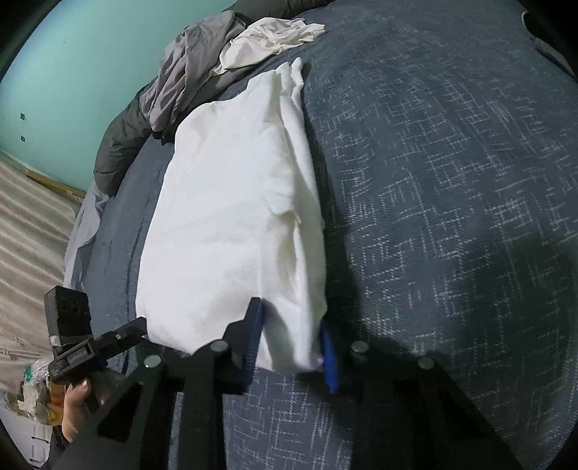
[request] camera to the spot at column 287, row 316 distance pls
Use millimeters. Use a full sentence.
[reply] In this image, the depth of the spot at column 287, row 316 is roughly 106 millimeters.
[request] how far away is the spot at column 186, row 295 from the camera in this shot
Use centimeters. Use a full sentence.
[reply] The spot at column 186, row 295 sits 15.8 centimeters from the camera.
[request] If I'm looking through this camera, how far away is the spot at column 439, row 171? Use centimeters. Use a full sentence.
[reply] The depth of the spot at column 439, row 171 is 9.6 centimeters.
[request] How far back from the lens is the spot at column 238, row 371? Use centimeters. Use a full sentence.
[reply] The depth of the spot at column 238, row 371 is 7.3 centimeters.
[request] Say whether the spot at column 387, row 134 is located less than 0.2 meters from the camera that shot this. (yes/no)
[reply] yes
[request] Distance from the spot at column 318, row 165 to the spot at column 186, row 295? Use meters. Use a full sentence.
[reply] A straight line from the spot at column 186, row 295 to the spot at column 318, row 165 would be 0.140 meters long.
